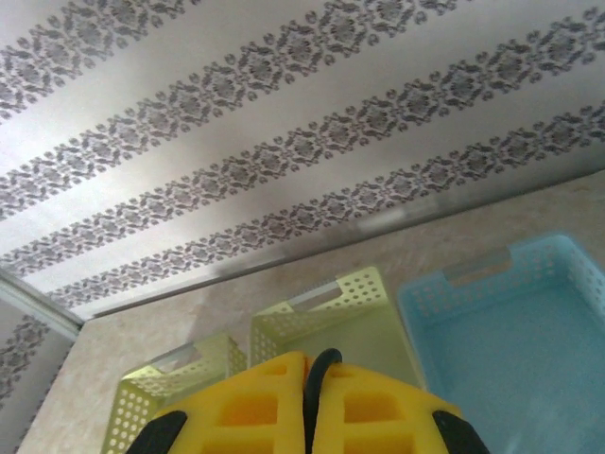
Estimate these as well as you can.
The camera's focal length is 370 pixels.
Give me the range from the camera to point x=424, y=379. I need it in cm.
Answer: It's roughly 38.4 cm from the lens.
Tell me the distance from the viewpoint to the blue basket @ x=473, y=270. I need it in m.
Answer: 0.449 m.
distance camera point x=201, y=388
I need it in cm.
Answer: Looks like 60.7 cm.
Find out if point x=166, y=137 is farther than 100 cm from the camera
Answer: no
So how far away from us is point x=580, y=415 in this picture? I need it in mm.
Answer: 369 mm from the camera.
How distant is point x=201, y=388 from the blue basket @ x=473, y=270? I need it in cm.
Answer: Just about 45.6 cm.
